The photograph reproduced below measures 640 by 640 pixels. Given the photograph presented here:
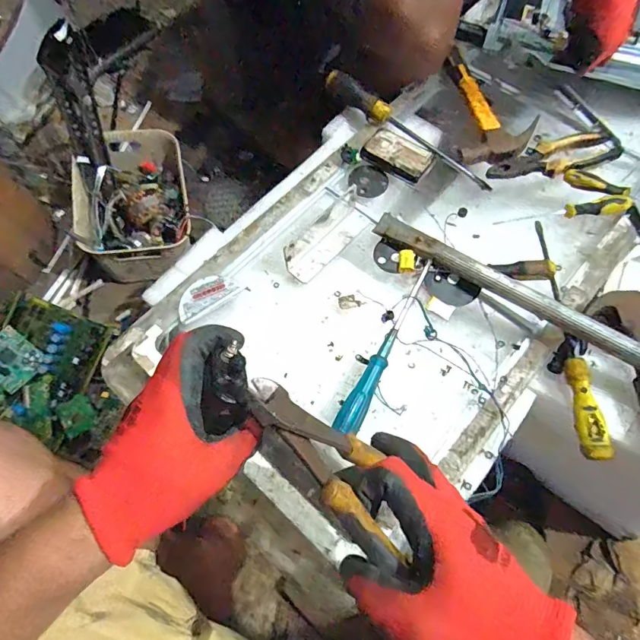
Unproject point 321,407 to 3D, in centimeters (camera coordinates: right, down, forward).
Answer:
(0.2, 9.9, 48.0)

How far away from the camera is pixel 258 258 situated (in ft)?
1.84

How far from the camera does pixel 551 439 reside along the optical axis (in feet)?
2.21

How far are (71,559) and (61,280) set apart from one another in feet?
2.51

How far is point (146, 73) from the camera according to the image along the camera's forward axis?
1.16 metres

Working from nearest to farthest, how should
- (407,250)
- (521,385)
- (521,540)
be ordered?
(521,385)
(407,250)
(521,540)

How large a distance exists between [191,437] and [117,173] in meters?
0.76

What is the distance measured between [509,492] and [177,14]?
149.2 cm

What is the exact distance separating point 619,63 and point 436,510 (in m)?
0.77

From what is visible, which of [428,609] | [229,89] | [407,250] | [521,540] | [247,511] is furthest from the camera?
[229,89]

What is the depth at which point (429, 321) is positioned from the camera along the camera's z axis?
510mm

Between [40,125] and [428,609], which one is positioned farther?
[40,125]

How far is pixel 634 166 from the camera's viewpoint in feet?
1.99

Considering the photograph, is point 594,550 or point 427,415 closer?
point 427,415

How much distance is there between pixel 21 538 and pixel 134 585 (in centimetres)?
13.2

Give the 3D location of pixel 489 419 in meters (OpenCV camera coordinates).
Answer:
(0.188, 0.111, 0.471)

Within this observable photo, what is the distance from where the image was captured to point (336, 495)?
257 mm

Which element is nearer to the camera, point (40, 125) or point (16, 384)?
point (16, 384)

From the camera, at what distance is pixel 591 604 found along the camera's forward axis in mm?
616

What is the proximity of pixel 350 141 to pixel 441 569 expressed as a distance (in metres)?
0.57

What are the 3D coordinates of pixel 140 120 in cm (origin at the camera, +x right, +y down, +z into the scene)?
(-45.5, -50.7, 107.7)

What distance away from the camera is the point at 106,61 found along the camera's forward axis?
1135mm

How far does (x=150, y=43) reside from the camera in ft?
3.95
